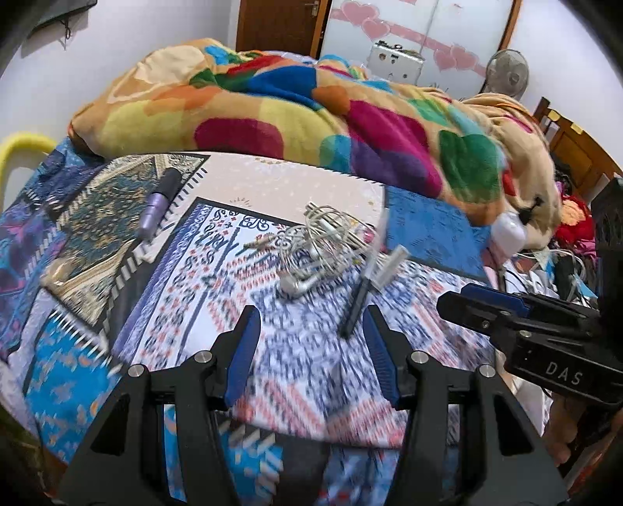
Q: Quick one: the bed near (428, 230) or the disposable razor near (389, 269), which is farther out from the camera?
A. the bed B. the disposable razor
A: A.
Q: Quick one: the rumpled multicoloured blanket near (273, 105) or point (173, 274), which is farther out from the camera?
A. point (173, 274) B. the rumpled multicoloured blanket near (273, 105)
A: B.
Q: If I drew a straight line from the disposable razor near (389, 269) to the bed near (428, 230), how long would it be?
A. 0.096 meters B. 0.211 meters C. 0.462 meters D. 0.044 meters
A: A.
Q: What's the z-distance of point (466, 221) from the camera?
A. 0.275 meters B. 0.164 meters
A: A.
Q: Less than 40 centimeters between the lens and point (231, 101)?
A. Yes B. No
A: A.
